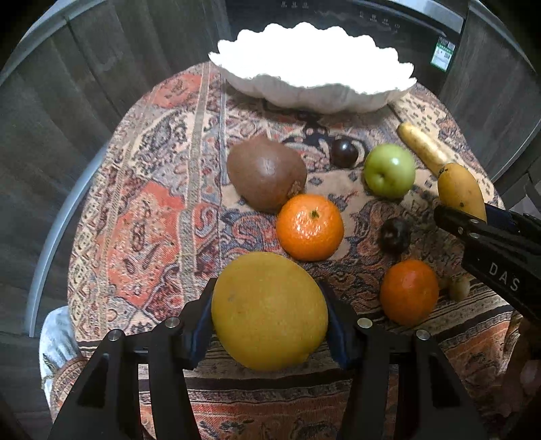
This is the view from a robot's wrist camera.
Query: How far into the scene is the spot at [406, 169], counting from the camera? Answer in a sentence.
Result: The spot at [406, 169] appears at a camera distance of 0.139 m.
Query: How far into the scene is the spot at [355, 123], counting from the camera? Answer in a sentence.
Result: The spot at [355, 123] appears at a camera distance of 0.212 m.
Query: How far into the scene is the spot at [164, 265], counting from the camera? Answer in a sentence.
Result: The spot at [164, 265] appears at a camera distance of 0.159 m.
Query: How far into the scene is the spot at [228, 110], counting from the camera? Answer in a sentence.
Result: The spot at [228, 110] appears at a camera distance of 0.234 m.
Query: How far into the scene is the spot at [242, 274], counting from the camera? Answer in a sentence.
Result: The spot at [242, 274] appears at a camera distance of 0.087 m.
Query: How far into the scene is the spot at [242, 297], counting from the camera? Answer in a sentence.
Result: The spot at [242, 297] appears at a camera distance of 0.079 m.
